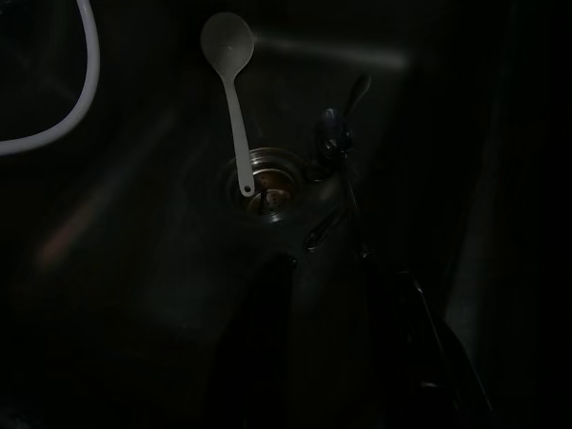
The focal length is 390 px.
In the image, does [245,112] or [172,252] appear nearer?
[172,252]

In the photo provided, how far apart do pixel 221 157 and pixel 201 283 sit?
0.503 feet

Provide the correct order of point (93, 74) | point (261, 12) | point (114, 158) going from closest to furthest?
1. point (93, 74)
2. point (114, 158)
3. point (261, 12)

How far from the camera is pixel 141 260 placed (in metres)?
0.375

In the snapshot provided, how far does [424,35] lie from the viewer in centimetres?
44.4

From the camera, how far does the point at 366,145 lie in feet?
1.419

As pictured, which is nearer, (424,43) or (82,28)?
(82,28)

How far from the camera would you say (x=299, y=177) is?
42.8 centimetres

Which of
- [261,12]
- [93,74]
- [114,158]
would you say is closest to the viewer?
[93,74]

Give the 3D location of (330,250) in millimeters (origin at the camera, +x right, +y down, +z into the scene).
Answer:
(43, 35, 374)

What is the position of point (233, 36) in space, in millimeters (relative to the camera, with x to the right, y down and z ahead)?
(-67, -230, 496)

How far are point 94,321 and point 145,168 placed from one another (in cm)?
17.0

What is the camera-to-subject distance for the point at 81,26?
349mm

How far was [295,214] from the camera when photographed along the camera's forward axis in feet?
1.315

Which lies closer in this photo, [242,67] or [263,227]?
[263,227]

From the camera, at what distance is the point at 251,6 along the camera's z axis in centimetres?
49.2

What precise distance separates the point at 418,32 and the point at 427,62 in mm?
35

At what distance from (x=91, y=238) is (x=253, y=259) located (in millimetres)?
162

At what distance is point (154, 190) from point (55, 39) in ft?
0.531

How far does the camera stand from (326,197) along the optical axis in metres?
0.408

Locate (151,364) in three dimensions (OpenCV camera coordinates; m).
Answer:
(-0.111, 0.124, 0.322)

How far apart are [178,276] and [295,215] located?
0.425 feet

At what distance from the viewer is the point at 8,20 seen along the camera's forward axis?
1.004 ft
